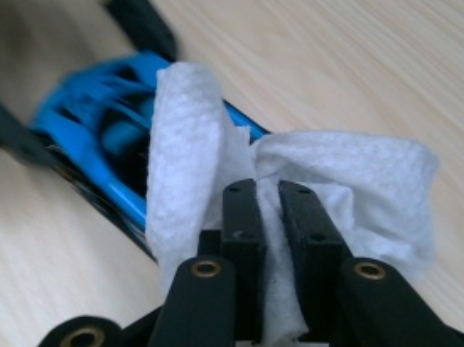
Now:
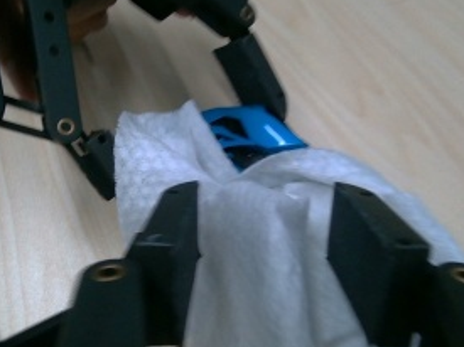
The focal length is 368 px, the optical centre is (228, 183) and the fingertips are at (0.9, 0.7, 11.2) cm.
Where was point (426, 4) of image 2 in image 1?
out of view
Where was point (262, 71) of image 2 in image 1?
[147, 15]
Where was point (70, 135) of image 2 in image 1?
out of view
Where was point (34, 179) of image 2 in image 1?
out of view
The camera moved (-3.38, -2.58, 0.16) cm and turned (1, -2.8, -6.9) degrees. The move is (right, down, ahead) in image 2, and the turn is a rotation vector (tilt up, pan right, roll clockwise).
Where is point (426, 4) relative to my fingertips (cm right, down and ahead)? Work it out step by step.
Match in image 1: out of view, so can't triangulate
Depth by eye ≈ 26.2 cm
Right of the camera ≈ 14.2 cm
Down from the camera ≈ -12.9 cm
From the fingertips = (right, down, depth) − fingertips = (14.2, -12.9, 26.2) − (0.9, 0.7, 11.2) = (13.3, -13.6, 15.0) cm
Between the fingers? no
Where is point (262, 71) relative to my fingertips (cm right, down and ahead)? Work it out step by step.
Match in image 1: (147, 15)
Lens distortion: small
With the camera's turn undone = (147, 15) rotated by (-1, 2.8, 6.9) degrees = (186, 17)
Shift in x = 186 − 262 = -76 px
Pixels from centre = 186 − 228 = -42 px
Depth = (focal length × move right − pixels from centre × move ahead) / shift = (368 × (-3.38) − (-42) × 0.16) / (-76) = (-1243.84 − (-6.72)) / (-76) = -1237.12 / (-76) = 16.3 cm
Right of the camera = (x − centre x) × depth / focal length = (262 − 228) × 16.3 / 368 = 1.5 cm
Down from the camera = (y − centre y) × depth / focal length = (71 − 183) × 16.3 / 368 = -5.0 cm
From the fingertips = (right, down, depth) − fingertips = (1.5, -5.0, 16.3) − (0.9, 0.7, 11.2) = (0.6, -5.7, 5.1) cm
Between the fingers? no
